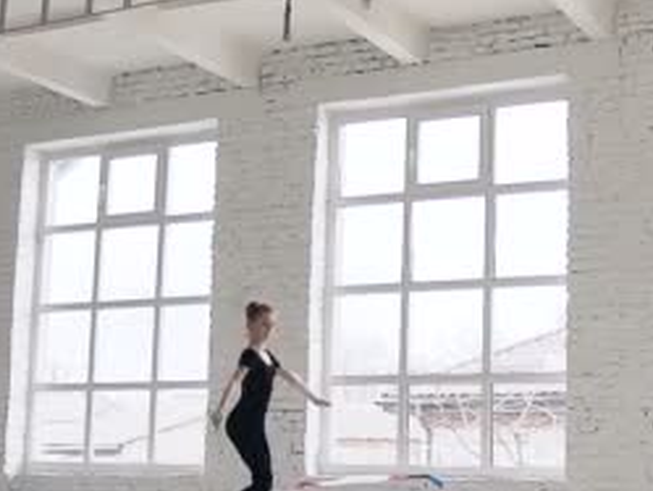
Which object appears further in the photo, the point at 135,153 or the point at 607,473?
the point at 135,153

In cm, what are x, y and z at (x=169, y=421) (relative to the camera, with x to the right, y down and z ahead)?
(-129, 146, 991)

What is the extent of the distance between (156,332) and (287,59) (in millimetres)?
2532

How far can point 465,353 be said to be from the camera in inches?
346

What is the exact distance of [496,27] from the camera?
29.0 feet

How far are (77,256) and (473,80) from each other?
407 cm

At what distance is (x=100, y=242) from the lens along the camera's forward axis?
1067 centimetres

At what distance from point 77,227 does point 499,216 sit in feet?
13.2

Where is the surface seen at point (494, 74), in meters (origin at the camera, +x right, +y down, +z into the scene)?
(1.25, -1.27, 8.77)

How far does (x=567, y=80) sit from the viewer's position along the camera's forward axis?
850 cm

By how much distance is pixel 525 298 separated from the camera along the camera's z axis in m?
8.58

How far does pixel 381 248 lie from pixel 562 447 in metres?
2.15

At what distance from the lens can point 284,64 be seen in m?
9.68

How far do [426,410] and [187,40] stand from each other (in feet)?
10.7

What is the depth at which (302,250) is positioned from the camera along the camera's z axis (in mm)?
9246

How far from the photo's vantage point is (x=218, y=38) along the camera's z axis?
941 centimetres

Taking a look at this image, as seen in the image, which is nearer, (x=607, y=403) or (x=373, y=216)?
(x=607, y=403)

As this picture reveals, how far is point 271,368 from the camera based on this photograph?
23.8ft

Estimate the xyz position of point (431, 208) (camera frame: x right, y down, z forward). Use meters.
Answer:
(0.82, -0.28, 9.13)

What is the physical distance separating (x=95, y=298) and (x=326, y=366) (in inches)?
96.7

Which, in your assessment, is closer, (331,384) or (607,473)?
(607,473)
